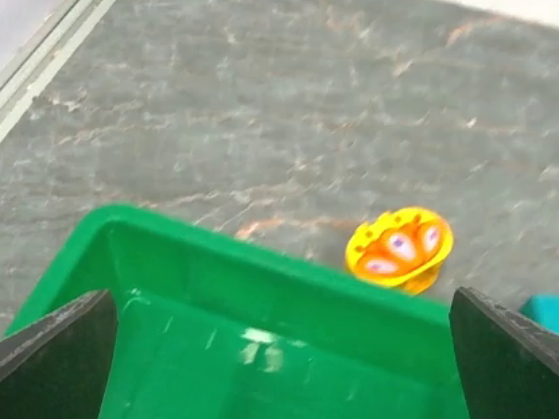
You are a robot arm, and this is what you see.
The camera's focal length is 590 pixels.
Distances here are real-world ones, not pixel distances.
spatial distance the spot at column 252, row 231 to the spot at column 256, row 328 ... 6.8 centimetres.
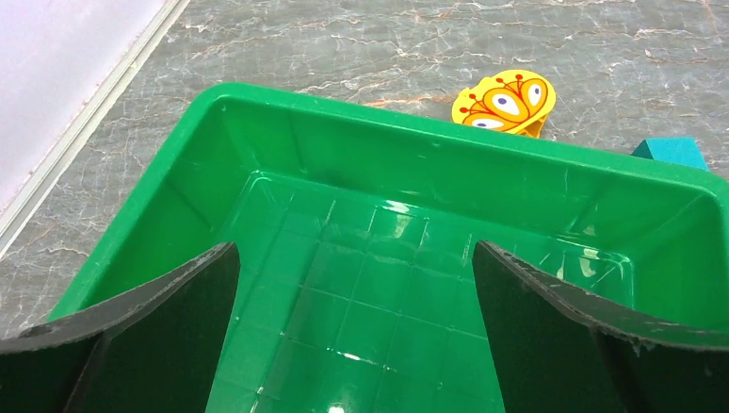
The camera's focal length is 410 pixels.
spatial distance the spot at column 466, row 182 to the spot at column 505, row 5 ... 19.6 centimetres.
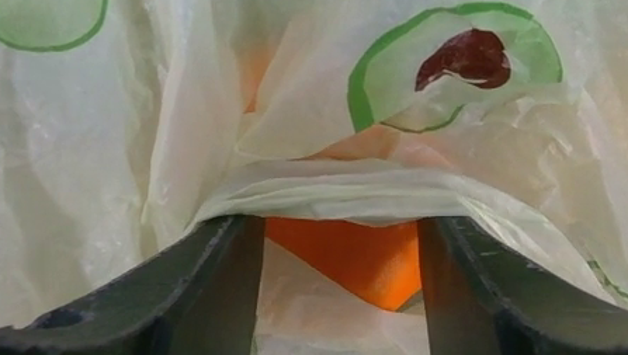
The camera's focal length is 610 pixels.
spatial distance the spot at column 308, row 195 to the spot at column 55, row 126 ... 7.4 centimetres.
